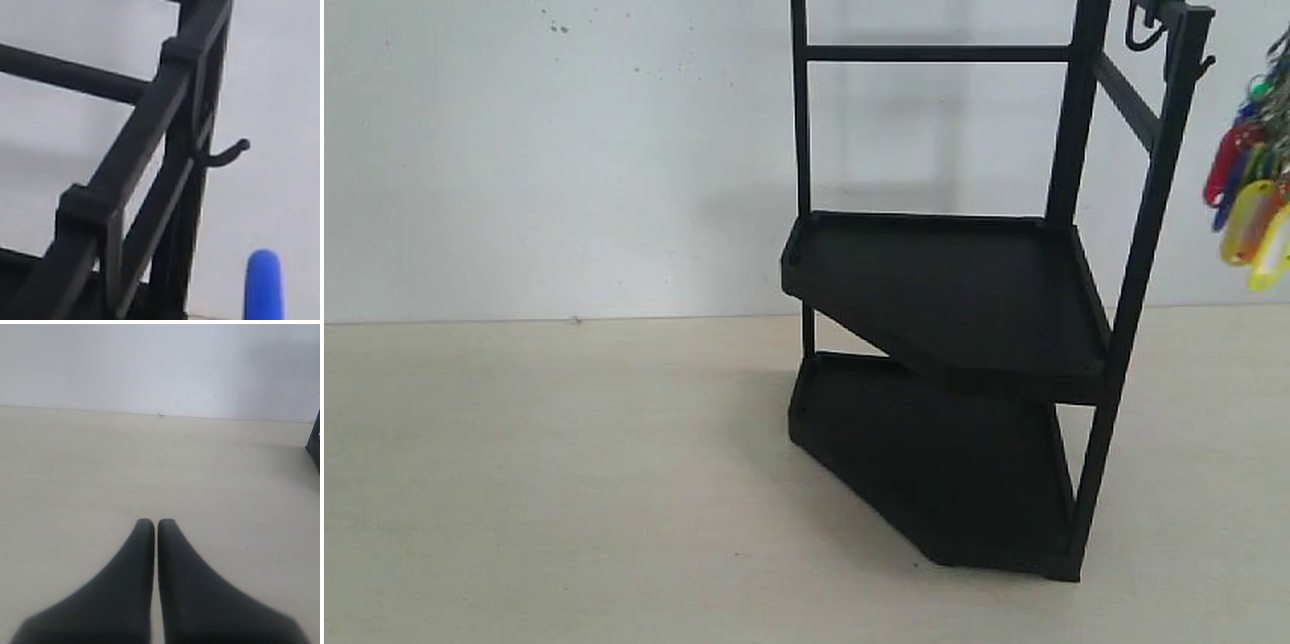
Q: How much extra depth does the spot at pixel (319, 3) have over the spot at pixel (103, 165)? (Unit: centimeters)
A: around 28 cm
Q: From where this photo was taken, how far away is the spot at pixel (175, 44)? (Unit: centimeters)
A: around 29 cm
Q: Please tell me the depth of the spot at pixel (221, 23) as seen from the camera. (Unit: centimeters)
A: around 33 cm
